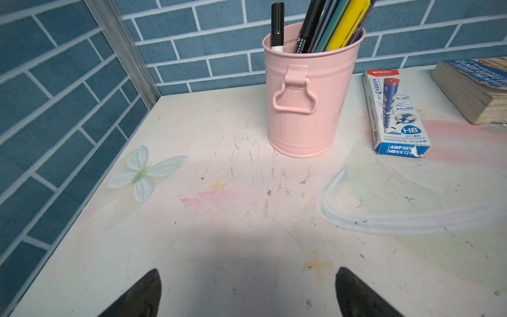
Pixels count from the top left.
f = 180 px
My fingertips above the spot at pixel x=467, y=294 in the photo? Yes.
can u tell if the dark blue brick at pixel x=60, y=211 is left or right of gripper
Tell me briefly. Should be left.
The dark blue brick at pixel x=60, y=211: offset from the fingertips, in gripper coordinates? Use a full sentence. Move 0.289 meters to the left, 0.090 meters down and 0.156 meters forward.
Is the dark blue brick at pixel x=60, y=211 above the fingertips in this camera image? Yes.
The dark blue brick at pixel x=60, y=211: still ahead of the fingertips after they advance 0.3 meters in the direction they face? no
